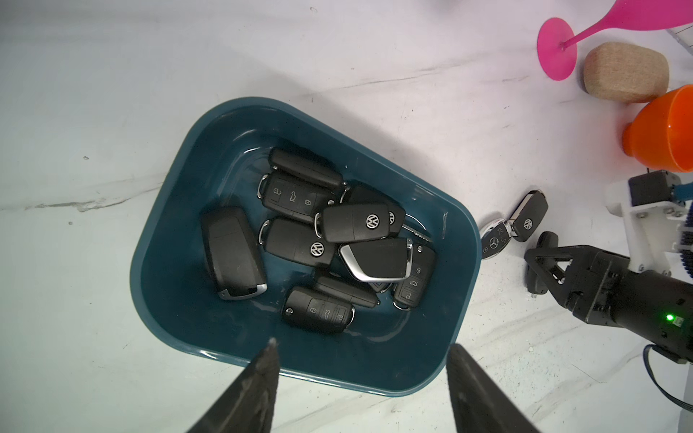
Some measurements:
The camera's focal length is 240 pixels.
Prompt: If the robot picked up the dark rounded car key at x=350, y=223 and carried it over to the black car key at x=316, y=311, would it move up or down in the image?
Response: Down

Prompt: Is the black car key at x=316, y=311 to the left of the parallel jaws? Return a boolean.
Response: True

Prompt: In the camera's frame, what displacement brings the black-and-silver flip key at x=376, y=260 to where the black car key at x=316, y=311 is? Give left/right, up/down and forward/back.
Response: 0.06m left, 0.04m down, 0.00m back

